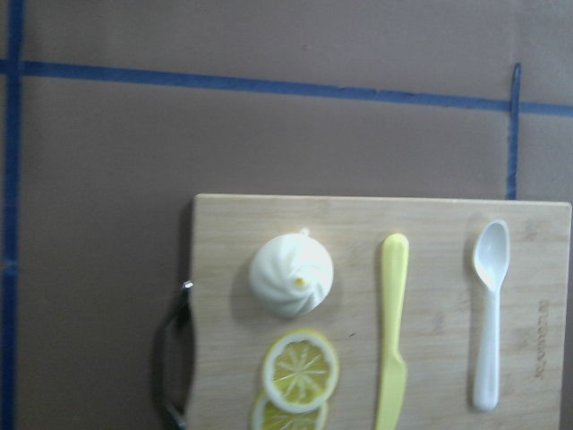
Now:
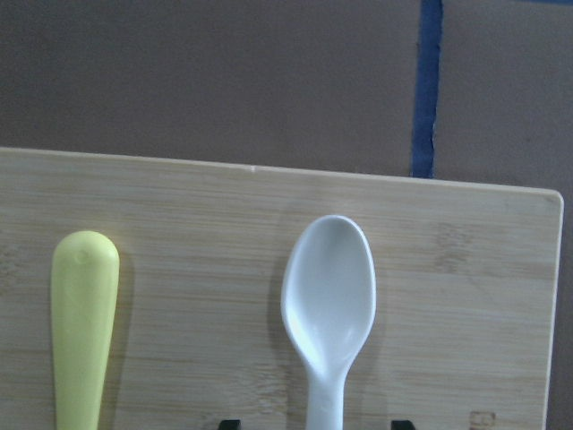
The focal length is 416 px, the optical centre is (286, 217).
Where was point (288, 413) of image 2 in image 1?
[471, 309]
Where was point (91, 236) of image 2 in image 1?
[398, 236]
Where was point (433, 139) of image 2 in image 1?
[516, 181]
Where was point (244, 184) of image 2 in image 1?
[451, 208]
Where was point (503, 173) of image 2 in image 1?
[543, 195]
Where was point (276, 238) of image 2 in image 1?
[464, 231]
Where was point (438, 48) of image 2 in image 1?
[517, 139]
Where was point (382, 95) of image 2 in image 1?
[496, 162]
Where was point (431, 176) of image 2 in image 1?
[516, 198]
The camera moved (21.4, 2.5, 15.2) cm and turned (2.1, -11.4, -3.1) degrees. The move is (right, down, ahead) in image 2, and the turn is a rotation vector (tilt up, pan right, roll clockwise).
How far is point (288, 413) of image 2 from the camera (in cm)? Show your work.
Same point in image 1: (471, 309)
Lens distortion: small
With the camera's turn undone = (471, 309) rotated by (-2.1, 11.4, 3.1) degrees = (577, 351)
Shift in x = 577 - 288 = 289 px
Pixels from centre = 577 - 286 = 291 px
Depth = (focal length * move right - pixels from centre * move ahead) / shift = (416 * 21.4 - 291 * 15.2) / 289 = (8902.4 - 4423.2) / 289 = 4479.2 / 289 = 15.5 cm
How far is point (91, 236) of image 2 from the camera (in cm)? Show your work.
Same point in image 1: (398, 236)
Lens distortion: small
With the camera's turn undone = (398, 236) rotated by (-2.1, 11.4, 3.1) degrees = (492, 262)
Shift in x = 492 - 91 = 401 px
Pixels from centre = 492 - 286 = 206 px
Depth = (focal length * move right - pixels from centre * move ahead) / shift = (416 * 21.4 - 206 * 15.2) / 401 = (8902.4 - 3131.2) / 401 = 5771.2 / 401 = 14.4 cm
